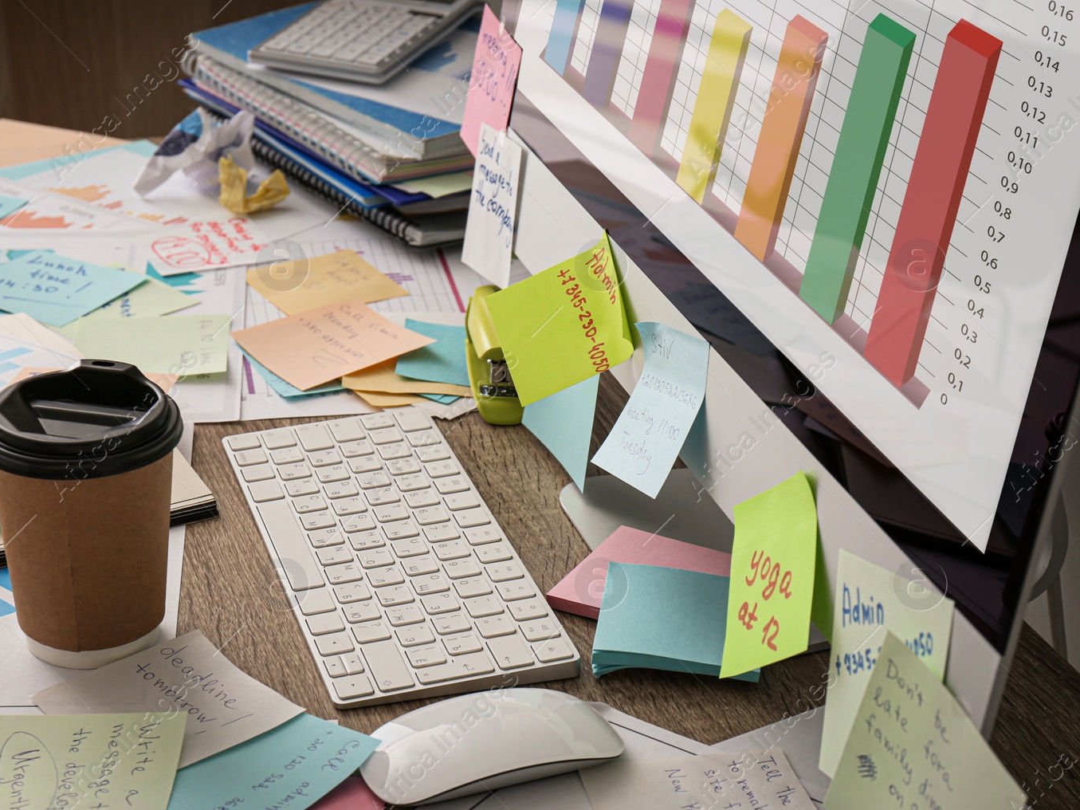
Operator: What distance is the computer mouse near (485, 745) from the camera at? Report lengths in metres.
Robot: approximately 0.641 metres
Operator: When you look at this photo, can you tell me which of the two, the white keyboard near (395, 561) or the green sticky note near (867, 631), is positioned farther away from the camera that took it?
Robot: the white keyboard
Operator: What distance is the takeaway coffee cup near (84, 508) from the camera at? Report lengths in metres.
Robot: approximately 0.644 metres
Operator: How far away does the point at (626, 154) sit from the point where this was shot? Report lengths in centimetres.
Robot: approximately 77.9 centimetres
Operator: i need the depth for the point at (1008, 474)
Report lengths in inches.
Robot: approximately 21.2 inches
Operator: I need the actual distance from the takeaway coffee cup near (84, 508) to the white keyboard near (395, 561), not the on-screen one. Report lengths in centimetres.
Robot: approximately 18.1 centimetres
